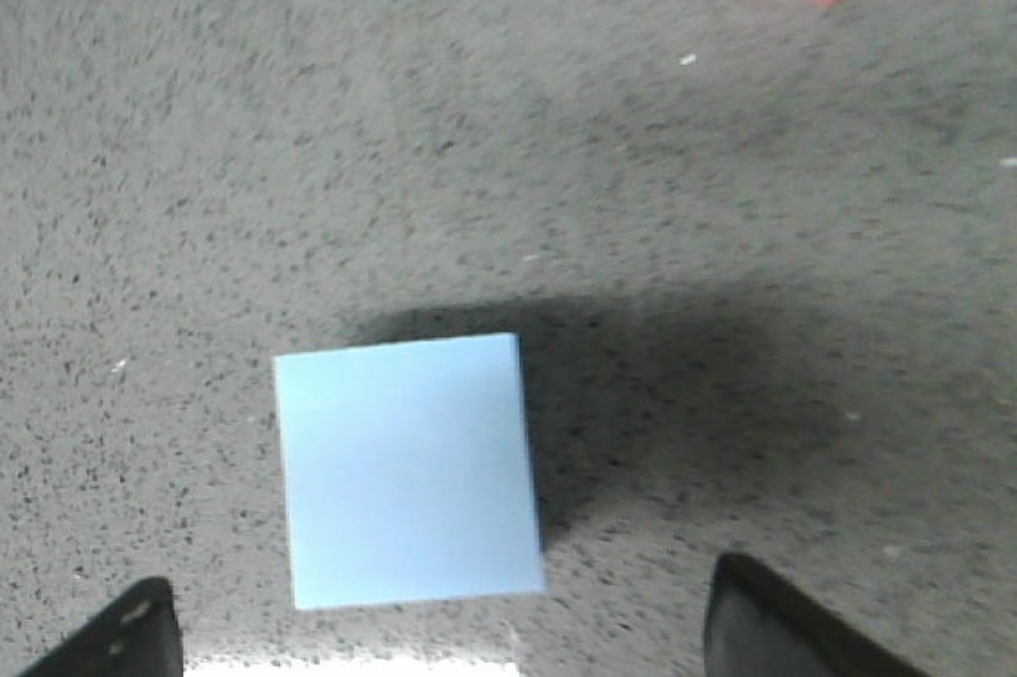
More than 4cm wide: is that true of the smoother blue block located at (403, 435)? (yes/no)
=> yes
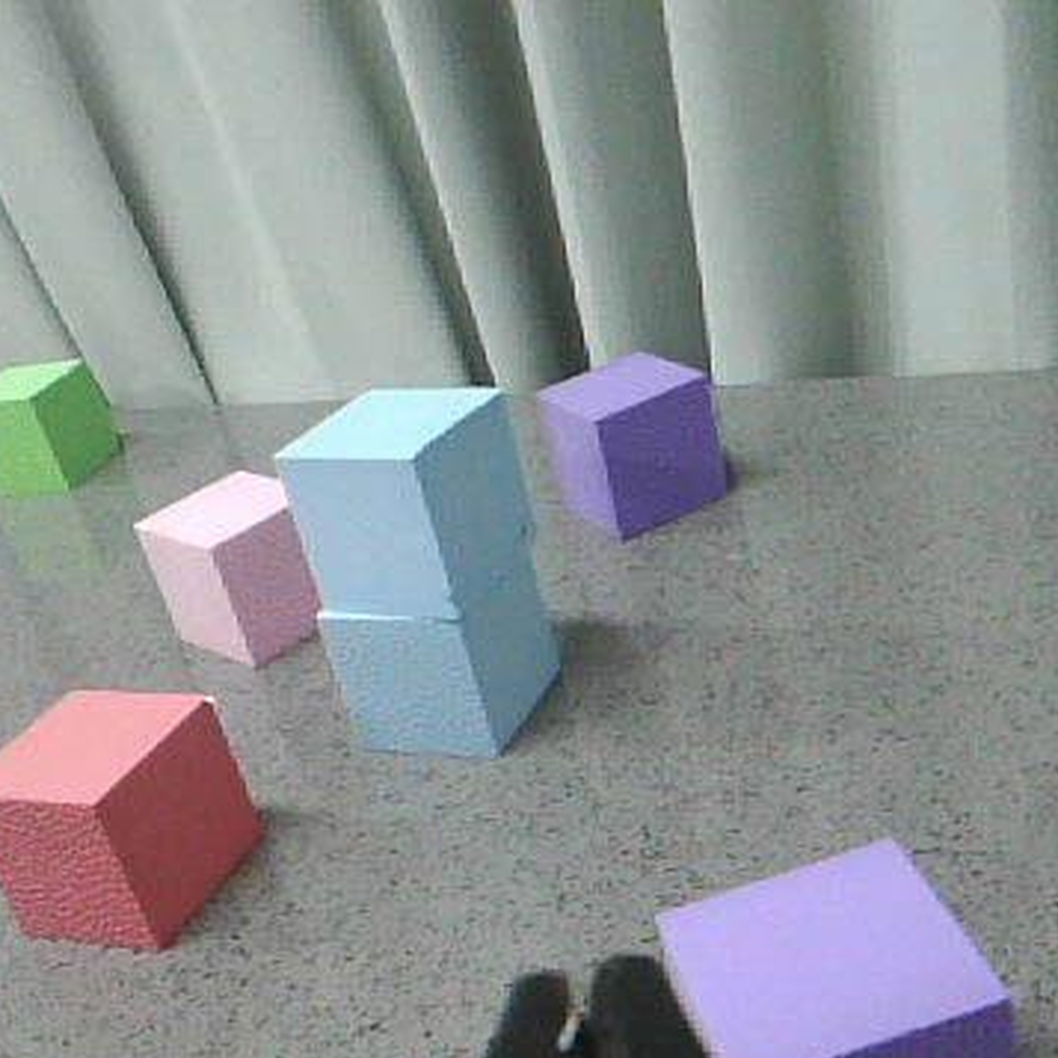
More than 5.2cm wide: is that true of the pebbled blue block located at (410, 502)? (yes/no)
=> yes
